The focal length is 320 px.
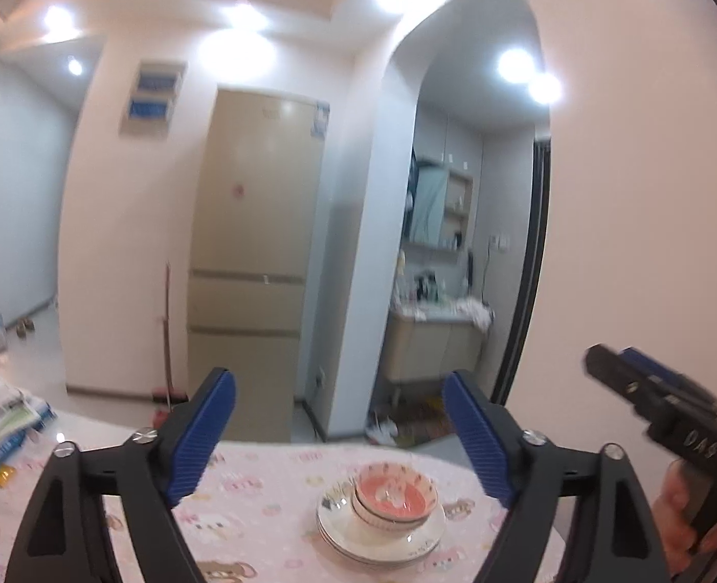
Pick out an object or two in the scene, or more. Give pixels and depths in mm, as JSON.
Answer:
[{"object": "pink cartoon tablecloth", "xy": [247, 519], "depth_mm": 376}, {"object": "beige fridge", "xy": [256, 262], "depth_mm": 1266}, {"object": "washroom vanity", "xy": [436, 339], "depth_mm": 1862}]

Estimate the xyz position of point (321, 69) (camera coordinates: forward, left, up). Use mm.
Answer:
(1662, 216, 1438)

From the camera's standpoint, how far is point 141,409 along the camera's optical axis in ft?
4.88

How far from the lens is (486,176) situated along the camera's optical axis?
2326 millimetres

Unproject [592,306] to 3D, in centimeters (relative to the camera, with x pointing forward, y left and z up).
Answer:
(52.9, -49.5, -3.3)

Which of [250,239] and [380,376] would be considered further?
[380,376]

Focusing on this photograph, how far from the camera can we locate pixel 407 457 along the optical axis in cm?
62.7

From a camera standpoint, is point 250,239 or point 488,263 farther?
point 488,263

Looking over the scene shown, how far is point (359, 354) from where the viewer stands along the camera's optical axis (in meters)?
1.67

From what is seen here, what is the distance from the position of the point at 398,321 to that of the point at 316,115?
1.17m

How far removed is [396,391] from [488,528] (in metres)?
1.90

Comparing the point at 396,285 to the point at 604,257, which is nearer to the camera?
the point at 604,257

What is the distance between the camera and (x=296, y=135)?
1.23 metres

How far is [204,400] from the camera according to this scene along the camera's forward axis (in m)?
0.09

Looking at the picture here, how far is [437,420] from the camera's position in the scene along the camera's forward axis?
214.0 centimetres

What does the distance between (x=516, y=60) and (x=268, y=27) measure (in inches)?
60.02

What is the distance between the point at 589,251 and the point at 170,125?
1.95 m

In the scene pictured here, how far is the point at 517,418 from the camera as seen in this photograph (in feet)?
2.22
